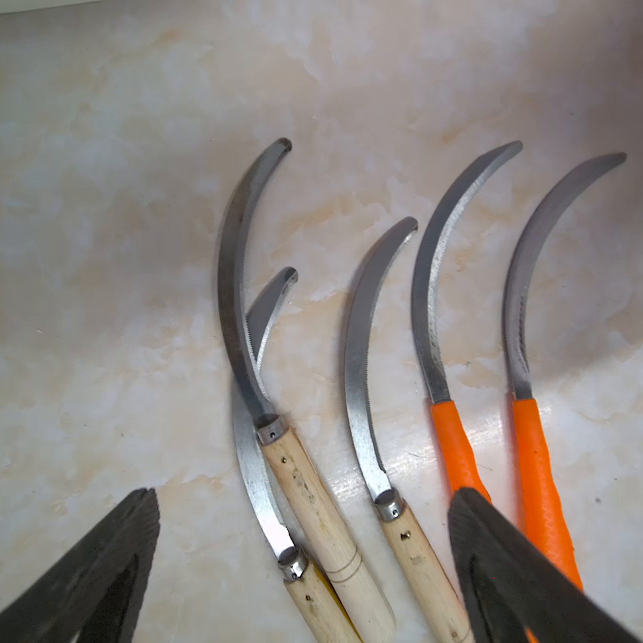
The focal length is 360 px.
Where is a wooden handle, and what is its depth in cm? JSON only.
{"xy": [314, 507], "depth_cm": 20.1}
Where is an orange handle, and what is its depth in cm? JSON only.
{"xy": [547, 530], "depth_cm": 22.1}
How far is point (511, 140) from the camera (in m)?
0.23
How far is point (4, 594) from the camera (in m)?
0.21
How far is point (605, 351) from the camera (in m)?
0.24
